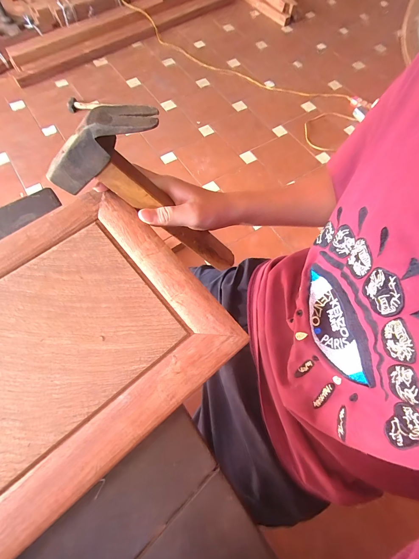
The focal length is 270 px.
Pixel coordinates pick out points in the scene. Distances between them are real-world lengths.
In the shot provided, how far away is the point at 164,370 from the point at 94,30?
7.535 ft

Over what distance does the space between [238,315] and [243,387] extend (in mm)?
110

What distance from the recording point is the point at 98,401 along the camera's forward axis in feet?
0.717

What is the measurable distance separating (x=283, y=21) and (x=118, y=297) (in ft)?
8.896

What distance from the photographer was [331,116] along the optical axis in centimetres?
159.3

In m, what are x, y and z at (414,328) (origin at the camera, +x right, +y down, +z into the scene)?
(0.151, 0.036, 0.196)

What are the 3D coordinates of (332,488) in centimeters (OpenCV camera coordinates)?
(14.6, 24.9, 31.8)

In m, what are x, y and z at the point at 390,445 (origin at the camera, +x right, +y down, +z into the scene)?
(0.146, 0.133, 0.215)

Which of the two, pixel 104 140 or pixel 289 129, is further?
pixel 289 129

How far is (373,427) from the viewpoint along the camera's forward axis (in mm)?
237

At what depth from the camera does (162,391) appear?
0.221 metres

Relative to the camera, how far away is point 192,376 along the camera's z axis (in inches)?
8.96

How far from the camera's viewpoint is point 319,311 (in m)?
0.302

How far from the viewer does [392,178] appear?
22.6cm

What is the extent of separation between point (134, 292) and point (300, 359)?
20.2 centimetres

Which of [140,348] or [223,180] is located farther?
[223,180]

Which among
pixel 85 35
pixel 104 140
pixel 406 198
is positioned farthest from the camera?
pixel 85 35

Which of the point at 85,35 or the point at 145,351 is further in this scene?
the point at 85,35

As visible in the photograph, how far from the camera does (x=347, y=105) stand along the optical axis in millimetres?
1685

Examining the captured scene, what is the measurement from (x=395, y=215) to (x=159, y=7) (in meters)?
2.517

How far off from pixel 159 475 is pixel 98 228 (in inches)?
9.33

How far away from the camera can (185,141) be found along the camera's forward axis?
4.481 feet

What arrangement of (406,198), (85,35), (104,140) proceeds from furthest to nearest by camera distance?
(85,35) > (104,140) > (406,198)
